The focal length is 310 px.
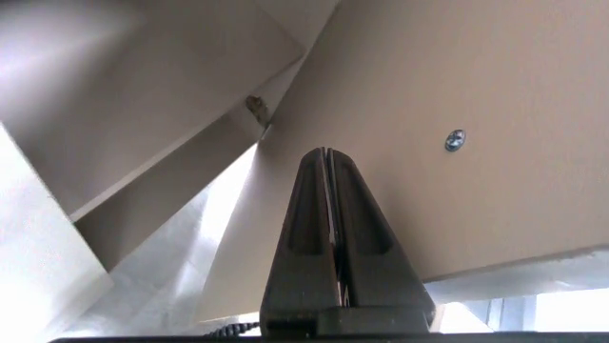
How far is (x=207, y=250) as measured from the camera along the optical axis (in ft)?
2.35

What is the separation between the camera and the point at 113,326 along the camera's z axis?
58.3 centimetres

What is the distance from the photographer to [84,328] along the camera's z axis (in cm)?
55.7

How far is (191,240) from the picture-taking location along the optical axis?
2.298 ft

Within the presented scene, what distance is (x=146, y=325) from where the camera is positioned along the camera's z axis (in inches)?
24.12

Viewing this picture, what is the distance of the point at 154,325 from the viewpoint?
24.45 inches

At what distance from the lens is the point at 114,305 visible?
59.2cm

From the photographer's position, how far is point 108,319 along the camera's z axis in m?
0.58
